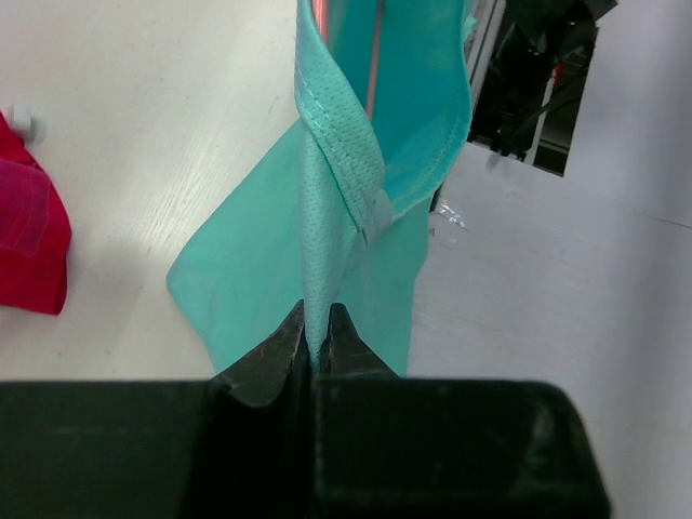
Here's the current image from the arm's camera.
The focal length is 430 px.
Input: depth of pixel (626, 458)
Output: 39.7 cm
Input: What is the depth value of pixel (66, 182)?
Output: 43.8 cm
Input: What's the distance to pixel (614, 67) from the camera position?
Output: 49.5 cm
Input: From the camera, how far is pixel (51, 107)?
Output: 45.7 cm
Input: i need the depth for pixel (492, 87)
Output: 47.4 cm
